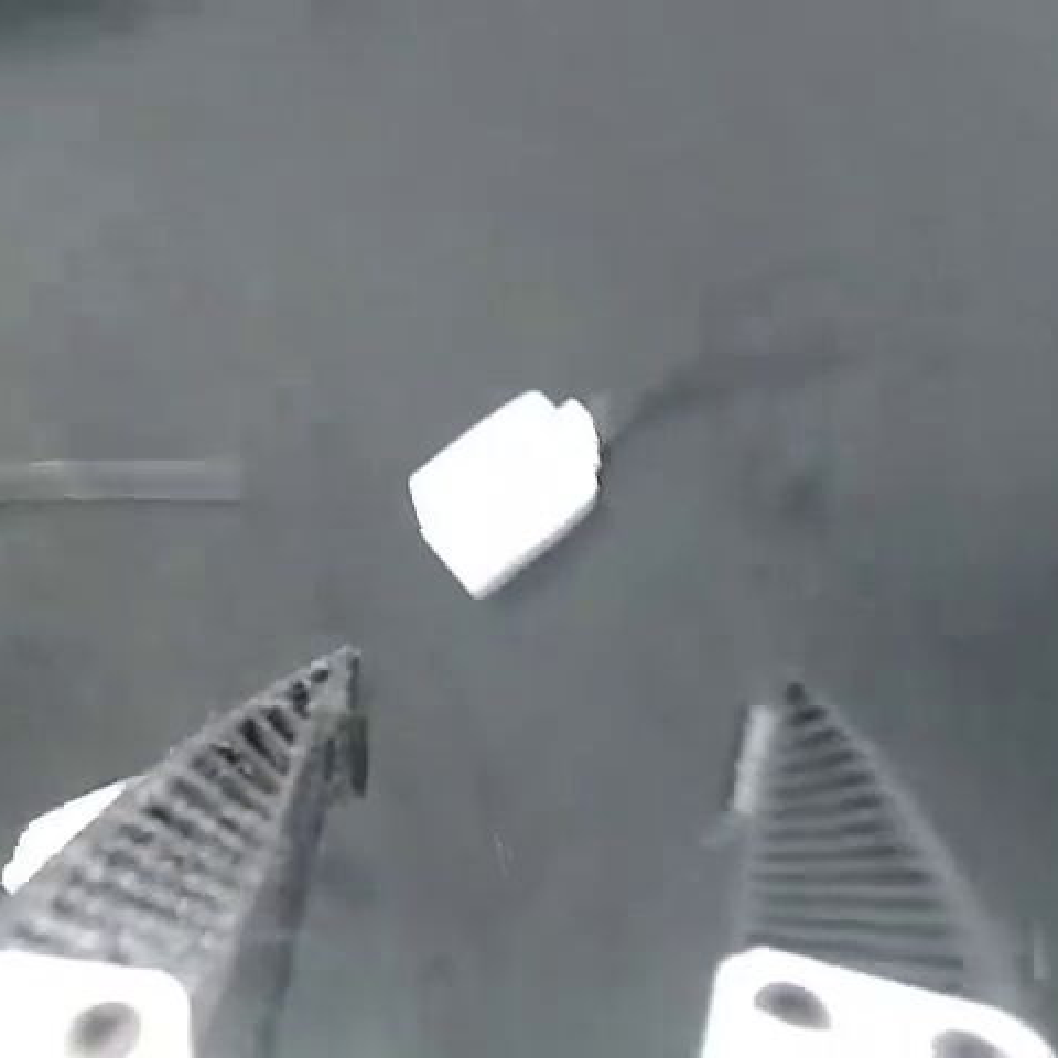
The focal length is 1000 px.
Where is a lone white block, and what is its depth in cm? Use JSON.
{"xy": [508, 488], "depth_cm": 29.0}
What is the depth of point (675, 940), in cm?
26.7
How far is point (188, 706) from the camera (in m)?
0.291
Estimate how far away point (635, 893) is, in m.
0.270
